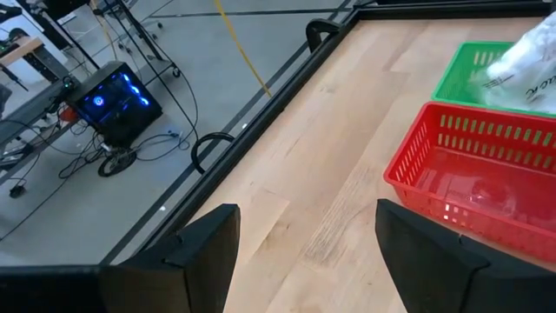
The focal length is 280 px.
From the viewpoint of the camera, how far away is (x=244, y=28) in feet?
9.700

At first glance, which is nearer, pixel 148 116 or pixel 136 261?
pixel 136 261

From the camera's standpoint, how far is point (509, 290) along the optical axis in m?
0.050

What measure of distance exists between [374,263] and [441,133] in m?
0.157

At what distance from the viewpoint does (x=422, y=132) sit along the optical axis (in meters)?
0.292

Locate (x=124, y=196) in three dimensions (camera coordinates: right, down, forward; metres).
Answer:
(-1.031, 0.249, 1.853)

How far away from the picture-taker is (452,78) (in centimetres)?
32.0

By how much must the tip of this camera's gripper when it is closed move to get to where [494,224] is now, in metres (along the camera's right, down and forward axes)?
(0.156, 0.032, 0.107)

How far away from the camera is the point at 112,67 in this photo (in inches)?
81.31

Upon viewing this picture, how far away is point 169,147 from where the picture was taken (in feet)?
6.680

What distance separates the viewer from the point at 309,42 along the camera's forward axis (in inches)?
22.76

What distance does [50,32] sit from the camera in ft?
7.068

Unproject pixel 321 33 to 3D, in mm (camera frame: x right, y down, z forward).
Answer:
(85, -258, 575)

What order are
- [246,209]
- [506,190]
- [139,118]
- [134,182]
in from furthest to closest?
[139,118] > [134,182] > [246,209] > [506,190]

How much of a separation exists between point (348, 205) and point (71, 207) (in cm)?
230.1

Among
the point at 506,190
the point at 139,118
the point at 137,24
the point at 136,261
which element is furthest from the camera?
the point at 137,24

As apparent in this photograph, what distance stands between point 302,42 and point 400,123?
2196 millimetres

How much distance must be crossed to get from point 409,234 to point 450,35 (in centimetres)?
48.2

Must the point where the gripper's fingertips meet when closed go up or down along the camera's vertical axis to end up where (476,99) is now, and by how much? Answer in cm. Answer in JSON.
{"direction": "up", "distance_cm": 8.1}

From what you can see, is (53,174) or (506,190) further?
(53,174)

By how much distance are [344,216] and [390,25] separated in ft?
1.308

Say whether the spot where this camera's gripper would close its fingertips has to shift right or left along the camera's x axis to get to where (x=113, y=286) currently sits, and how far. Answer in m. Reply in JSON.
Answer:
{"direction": "left", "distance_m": 0.034}

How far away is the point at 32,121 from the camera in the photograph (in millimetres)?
2054

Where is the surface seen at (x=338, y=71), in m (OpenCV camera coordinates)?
(0.098, -0.148, 0.475)

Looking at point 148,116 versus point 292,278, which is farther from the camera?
point 148,116

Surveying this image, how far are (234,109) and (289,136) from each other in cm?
171.2

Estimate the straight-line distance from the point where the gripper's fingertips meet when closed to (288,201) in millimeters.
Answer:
232
